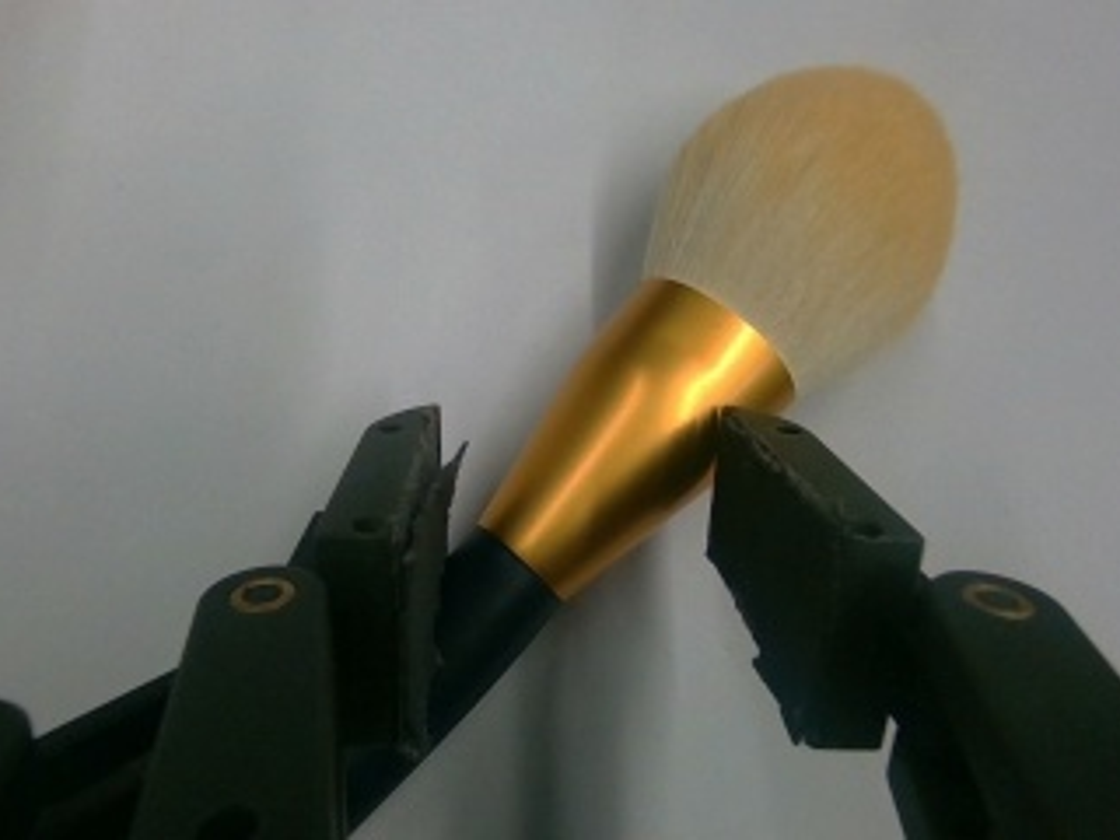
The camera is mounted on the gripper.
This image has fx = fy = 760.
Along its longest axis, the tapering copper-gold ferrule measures 0.040 metres.
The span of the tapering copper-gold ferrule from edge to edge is 0.021 metres.
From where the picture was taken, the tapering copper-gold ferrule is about 0.093 metres away.
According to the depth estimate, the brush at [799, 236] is 0.095 metres from the camera.
